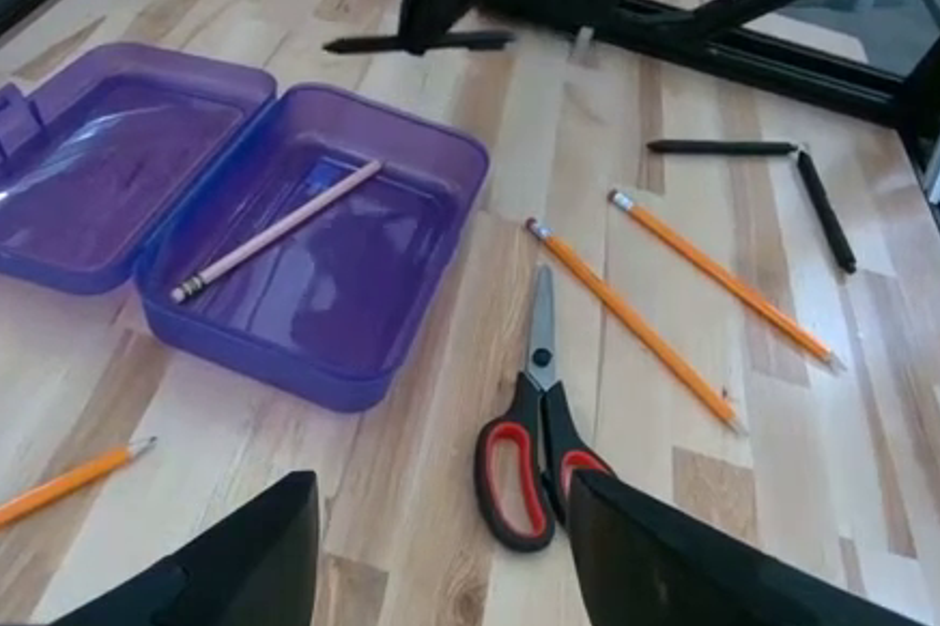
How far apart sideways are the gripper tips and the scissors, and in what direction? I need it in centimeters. right: 6.7 centimetres
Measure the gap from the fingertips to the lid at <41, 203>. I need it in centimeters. 37.6 centimetres
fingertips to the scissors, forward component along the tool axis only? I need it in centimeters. 23.7 centimetres
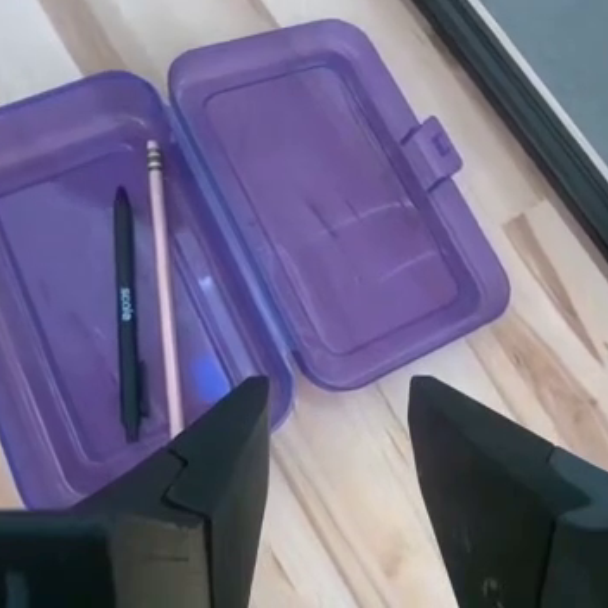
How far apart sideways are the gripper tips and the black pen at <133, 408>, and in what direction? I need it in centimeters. left: 9.1 centimetres
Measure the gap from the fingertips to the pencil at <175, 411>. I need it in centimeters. 20.4 centimetres
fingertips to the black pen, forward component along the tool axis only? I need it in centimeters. 16.0 centimetres
